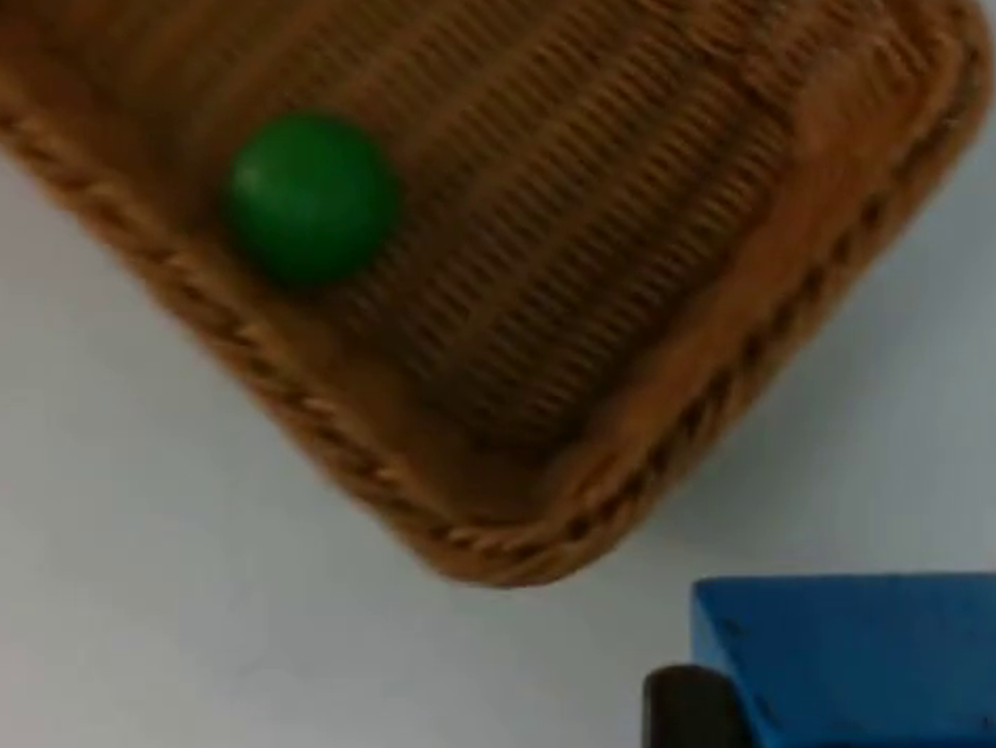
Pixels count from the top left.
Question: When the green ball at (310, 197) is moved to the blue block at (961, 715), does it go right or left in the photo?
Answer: Right

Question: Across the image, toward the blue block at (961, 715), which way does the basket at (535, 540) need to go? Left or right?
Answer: Right

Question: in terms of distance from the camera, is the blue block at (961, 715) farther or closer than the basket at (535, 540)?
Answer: Closer

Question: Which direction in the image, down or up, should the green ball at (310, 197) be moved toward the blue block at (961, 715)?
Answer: Down

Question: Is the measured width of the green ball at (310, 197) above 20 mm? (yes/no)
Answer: Yes

